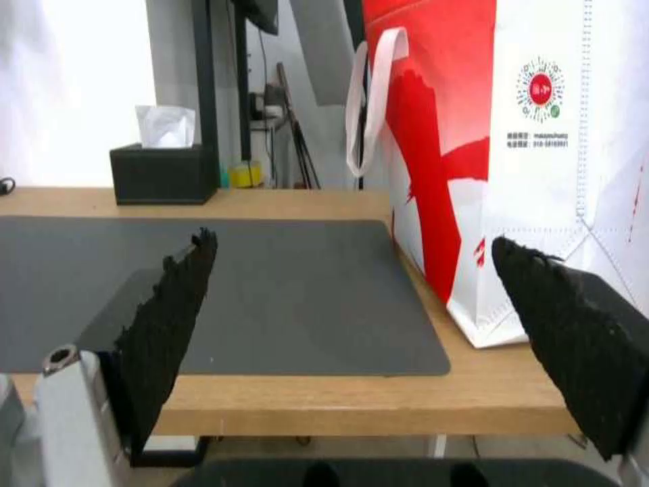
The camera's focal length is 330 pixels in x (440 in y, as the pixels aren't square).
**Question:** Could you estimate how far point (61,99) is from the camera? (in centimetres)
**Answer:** I'd estimate 85.2 centimetres.

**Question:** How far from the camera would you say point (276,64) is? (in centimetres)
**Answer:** It's roughly 288.2 centimetres from the lens.

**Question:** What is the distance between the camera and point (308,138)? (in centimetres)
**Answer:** The depth is 307.4 centimetres.

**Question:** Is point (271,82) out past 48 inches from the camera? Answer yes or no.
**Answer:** yes

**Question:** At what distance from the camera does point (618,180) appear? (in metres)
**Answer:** That's 0.309 metres.

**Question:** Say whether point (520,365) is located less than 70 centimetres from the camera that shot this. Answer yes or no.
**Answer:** yes

